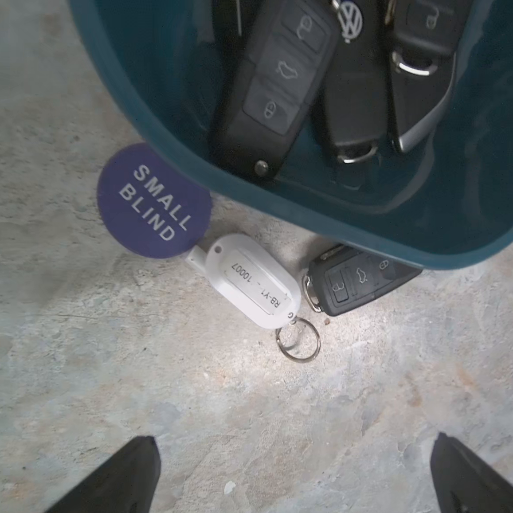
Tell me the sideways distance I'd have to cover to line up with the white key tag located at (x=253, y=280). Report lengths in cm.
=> It comes to 2.1 cm to the left.
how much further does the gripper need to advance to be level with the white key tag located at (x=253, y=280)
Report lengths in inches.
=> That'd be 2.6 in.
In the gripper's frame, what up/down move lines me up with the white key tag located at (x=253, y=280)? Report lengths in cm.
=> It's 2.2 cm up in the gripper's frame.
